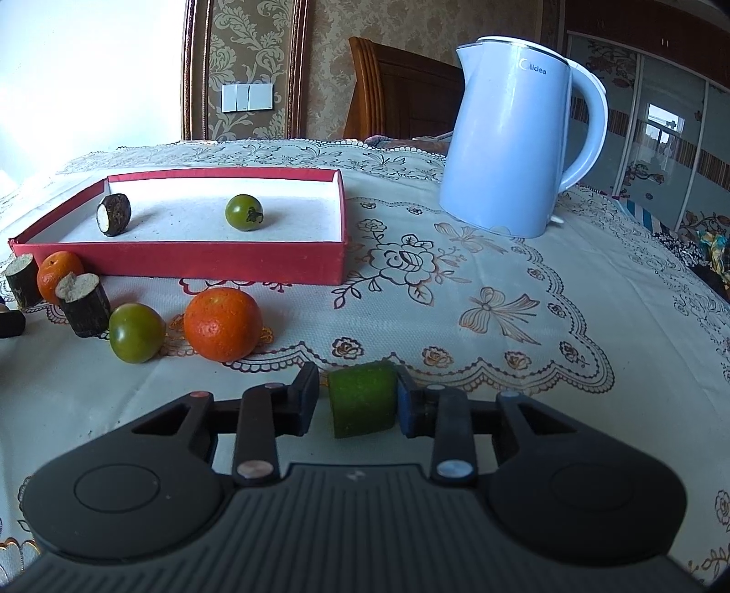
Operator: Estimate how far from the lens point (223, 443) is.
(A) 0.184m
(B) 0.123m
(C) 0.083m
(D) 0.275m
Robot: B
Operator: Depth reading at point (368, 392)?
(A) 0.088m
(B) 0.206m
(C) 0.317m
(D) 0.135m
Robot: D
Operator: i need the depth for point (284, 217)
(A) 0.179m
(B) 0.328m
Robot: B
